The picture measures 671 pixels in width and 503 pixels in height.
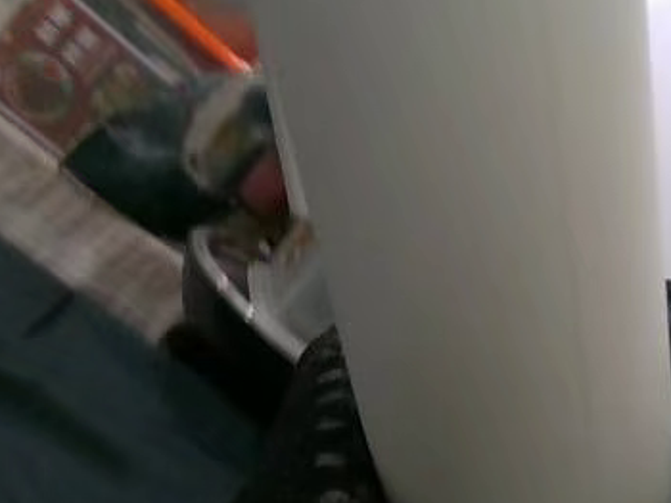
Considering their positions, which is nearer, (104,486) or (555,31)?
(555,31)

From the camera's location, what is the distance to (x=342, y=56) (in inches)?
2.38

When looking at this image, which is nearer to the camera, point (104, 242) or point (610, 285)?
point (610, 285)

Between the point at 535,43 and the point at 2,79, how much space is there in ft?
3.527

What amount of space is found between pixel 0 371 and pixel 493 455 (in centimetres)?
57.7

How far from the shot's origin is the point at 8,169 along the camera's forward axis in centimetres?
102.1

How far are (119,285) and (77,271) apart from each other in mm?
53

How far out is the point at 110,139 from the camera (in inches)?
40.30

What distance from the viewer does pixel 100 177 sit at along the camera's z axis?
3.375 ft

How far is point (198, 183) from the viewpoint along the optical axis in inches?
42.18

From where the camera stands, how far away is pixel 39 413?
0.564 metres

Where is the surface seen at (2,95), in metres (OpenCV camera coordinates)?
(-0.406, -0.191, 1.029)

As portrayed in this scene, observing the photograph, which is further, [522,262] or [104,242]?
[104,242]

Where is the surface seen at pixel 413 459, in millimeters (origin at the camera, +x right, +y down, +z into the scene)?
(6, 17, 63)

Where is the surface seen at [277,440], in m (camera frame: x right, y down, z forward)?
(-0.005, 0.017, 0.070)

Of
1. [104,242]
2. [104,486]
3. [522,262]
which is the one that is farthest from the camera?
[104,242]

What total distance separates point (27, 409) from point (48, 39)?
23.84 inches

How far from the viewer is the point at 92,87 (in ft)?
3.377

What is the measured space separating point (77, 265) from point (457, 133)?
104.3 cm

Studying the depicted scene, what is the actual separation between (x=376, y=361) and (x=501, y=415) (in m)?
0.011

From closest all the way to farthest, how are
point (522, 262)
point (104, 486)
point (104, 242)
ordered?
point (522, 262)
point (104, 486)
point (104, 242)

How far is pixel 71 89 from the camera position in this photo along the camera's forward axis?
1.029m

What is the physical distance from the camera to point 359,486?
64mm
